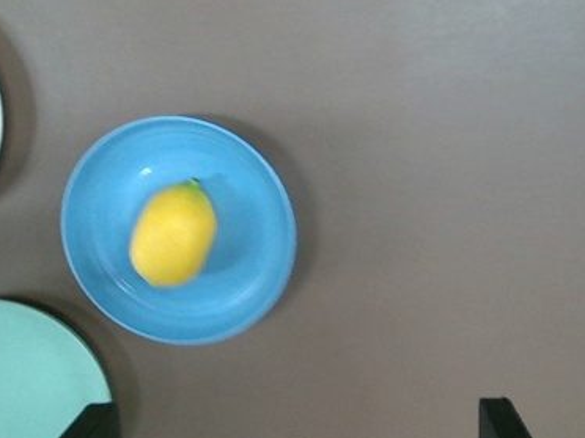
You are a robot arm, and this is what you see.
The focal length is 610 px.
**Question:** Is the separation between the lemon and the tool tip below 80 centimeters?
A) No B) Yes
**Answer:** B

**Question:** The blue plate at pixel (147, 154): how far in front of the fingers, along the direction the hand points?
A) 37.0 centimeters B) 21.1 centimeters
**Answer:** A

**Question:** From the wrist cam's point of view, where is the blue plate at pixel (147, 154) relative to the gripper's aim, horizontally and vertically?
A) left by 15.4 centimeters, then down by 4.6 centimeters B) right by 15.4 centimeters, then down by 4.6 centimeters C) left by 15.4 centimeters, then up by 4.6 centimeters D) right by 15.4 centimeters, then up by 4.6 centimeters
**Answer:** C

